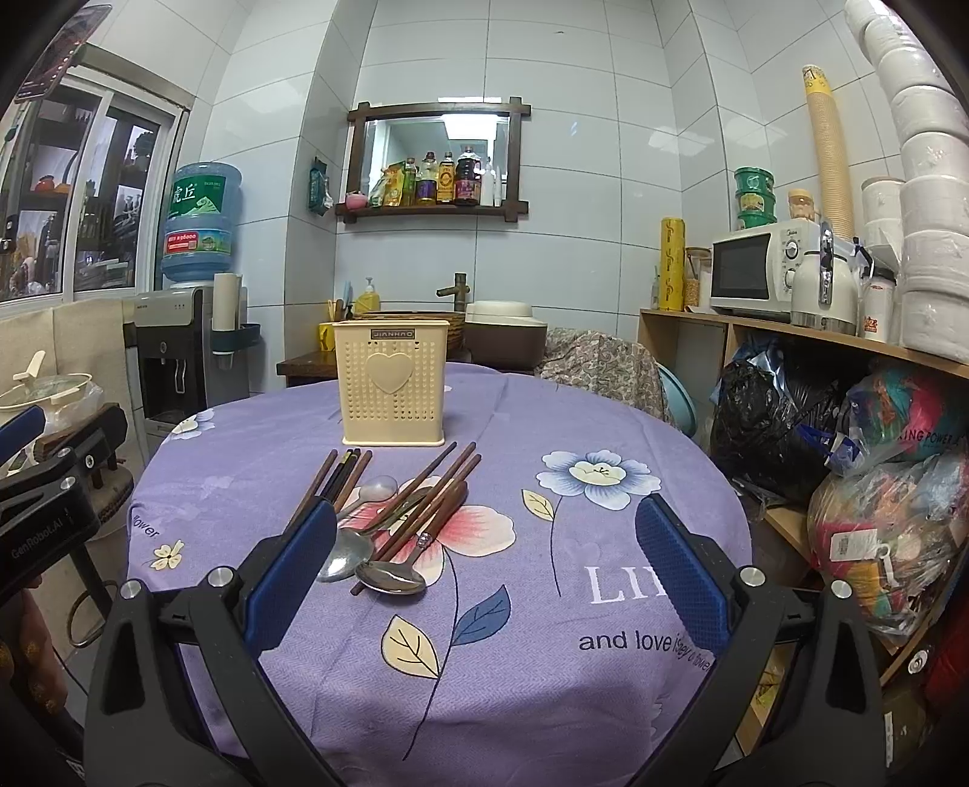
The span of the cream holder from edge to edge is 13.1 cm.
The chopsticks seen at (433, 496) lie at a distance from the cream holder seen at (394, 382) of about 16.0 cm.
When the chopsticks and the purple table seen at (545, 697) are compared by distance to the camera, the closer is the purple table.
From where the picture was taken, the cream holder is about 44.3 cm away.
